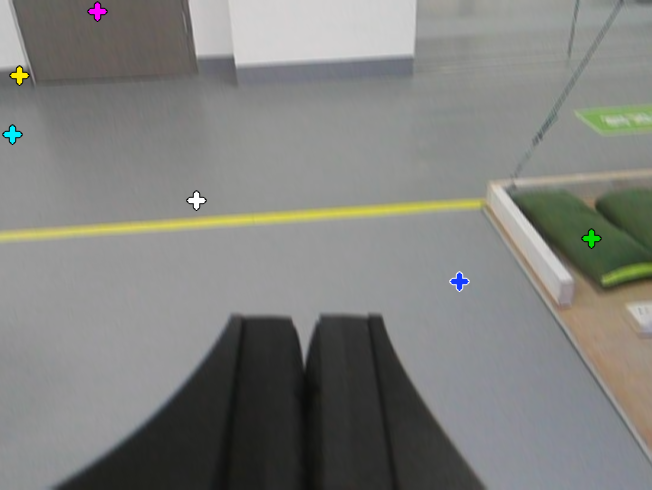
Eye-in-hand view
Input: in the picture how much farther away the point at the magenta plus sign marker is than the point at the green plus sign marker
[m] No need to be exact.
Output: About 1.5 m
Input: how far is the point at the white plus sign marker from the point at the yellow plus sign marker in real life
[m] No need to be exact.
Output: About 1.9 m
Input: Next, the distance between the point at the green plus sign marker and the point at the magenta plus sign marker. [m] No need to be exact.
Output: About 2.7 m
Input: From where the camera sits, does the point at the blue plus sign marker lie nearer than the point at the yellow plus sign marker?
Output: Yes
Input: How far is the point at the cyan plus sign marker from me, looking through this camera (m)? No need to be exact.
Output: About 2.6 m
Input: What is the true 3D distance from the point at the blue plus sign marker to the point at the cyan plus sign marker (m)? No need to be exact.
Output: About 2.1 m
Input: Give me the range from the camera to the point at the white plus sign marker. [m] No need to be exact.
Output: About 2.0 m
